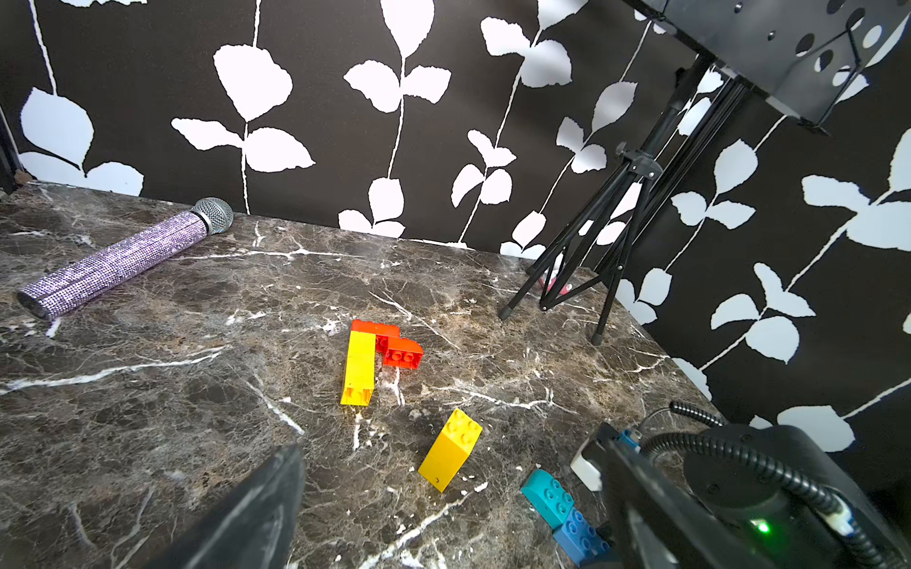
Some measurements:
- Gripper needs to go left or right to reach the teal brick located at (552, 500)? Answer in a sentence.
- In the photo, the teal brick located at (552, 500) is found to the right of the gripper.
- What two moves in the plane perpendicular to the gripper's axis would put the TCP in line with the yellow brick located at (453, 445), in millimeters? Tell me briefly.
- Shift 6mm to the right and 175mm down.
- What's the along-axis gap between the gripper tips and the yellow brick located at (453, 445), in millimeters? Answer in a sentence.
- Depth-wise, along the approach, the yellow brick located at (453, 445) lies in front of the fingers by 134mm.
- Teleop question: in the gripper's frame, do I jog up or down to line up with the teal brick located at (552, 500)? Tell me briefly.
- It's down.
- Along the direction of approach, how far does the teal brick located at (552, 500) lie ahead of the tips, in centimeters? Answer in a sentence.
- The gripper's remaining advance to be level with the teal brick located at (552, 500) is 14.2cm.
